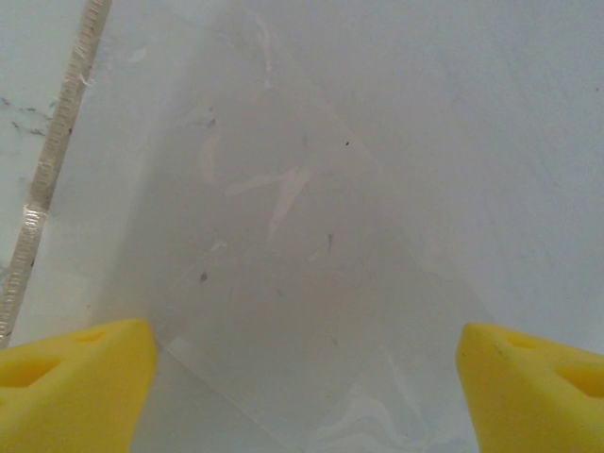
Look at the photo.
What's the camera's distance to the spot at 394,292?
4.6 in
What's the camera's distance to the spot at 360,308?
4.4 in
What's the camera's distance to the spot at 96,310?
3.5 in
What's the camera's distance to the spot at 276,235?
4.1 in
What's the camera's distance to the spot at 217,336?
3.8 in
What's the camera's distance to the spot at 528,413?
2.6 in
